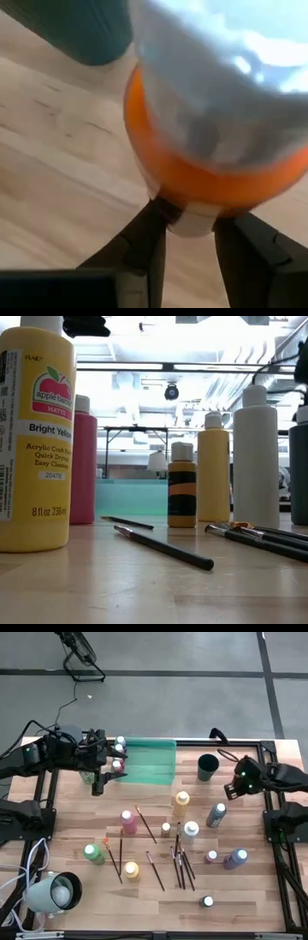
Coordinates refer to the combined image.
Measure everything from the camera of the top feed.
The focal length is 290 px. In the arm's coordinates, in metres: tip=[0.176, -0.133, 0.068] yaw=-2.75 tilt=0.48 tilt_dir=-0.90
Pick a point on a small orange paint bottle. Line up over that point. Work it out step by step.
Small orange paint bottle: pixel (221, 166)
Going straight down, the gripper lands at: (194, 206)
Gap right in the image ≈ 0.008 m
Gap up in the image ≈ 0.011 m
Image right, in the arm's axes = (cos(yaw), sin(yaw)) = (cos(-2.75), sin(-2.75)) = (-0.924, -0.382)
Image up, in the arm's axes = (-sin(yaw), cos(yaw)) = (0.382, -0.924)
Move = gap right × image right + gap up × image up = 0.008 × (-0.924, -0.382) + 0.011 × (0.382, -0.924) = (-0.003, -0.013) m
Goal = tip + move = (0.176, -0.133) + (-0.003, -0.013) = (0.173, -0.146) m
Distance to move = √((-0.003)² + (-0.013)²) = 0.013 m
Lined up before moving (within 0.02 m)? 0.013 < 0.02, so yes
